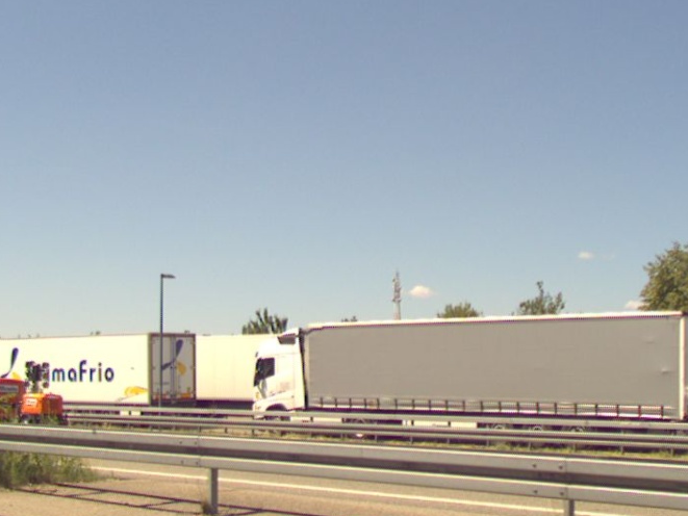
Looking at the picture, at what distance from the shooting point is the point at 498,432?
2897 centimetres

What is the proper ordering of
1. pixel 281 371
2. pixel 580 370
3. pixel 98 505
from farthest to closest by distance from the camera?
pixel 281 371, pixel 580 370, pixel 98 505

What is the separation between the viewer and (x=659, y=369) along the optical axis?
2955 centimetres

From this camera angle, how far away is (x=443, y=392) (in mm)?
33863

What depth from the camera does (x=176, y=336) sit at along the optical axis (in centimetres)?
4383

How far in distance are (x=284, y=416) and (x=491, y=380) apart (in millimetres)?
6923

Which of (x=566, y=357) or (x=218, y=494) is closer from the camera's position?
(x=218, y=494)

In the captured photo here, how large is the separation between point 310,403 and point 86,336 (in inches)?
511

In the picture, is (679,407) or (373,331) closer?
(679,407)

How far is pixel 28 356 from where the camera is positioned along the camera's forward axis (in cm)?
4792

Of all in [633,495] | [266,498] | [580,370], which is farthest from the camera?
[580,370]

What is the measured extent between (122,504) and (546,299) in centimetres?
4341

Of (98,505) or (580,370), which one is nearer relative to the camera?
(98,505)

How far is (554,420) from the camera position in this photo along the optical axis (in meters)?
28.2

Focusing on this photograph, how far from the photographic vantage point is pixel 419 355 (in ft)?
113

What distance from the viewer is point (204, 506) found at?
11.3 m

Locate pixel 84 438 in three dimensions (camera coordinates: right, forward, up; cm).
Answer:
(-290, 1135, -195)

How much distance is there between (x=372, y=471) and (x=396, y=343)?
26337 millimetres

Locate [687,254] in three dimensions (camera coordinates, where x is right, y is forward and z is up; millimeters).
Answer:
(14248, 44136, 96)

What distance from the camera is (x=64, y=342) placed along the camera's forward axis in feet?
152

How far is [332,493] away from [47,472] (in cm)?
382

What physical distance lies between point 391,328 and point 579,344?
676 centimetres

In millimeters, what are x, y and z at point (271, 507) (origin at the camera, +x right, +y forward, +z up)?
(-801, 11285, -2677)
